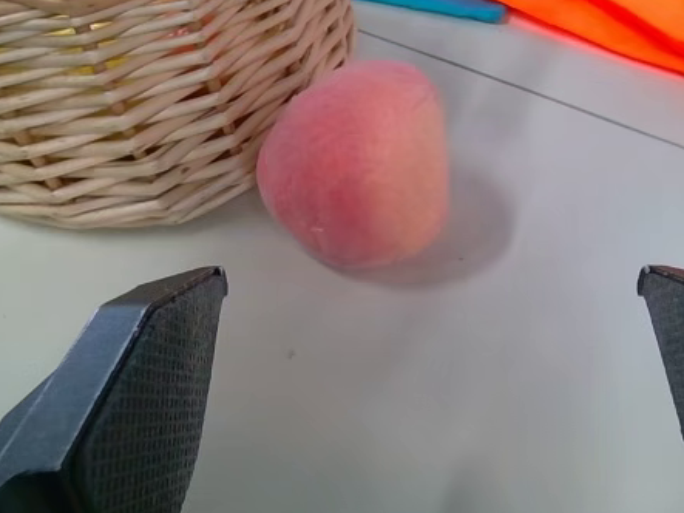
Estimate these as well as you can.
- further back: the peach located at 355,161 or the point at 655,272: the peach located at 355,161
- the peach located at 355,161 ↔ the point at 575,10 distance: 227 millimeters
- deeper object, the point at 680,393 vs the point at 437,51: the point at 437,51
- the point at 680,393–the point at 437,51 distance: 281 millimeters
- the point at 471,17 → the point at 124,105 length: 242 millimeters
- the point at 291,461 / the point at 655,272 distance: 111 millimeters
- depth of the point at 575,10: 340 millimeters
